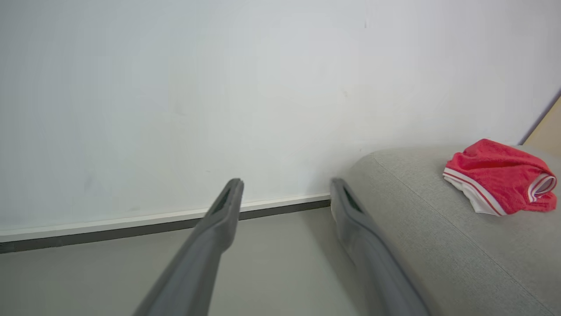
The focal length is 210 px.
The surface at 115,285 has a depth from the camera of 47cm.
From the lens, the surface at 344,87 is about 56cm away.
The direct distance between the surface at 344,87 and the surface at 131,184 works out to 58cm.
The surface at 456,219 is at a depth of 38cm.
The camera is separated from the surface at 279,190 by 70cm.
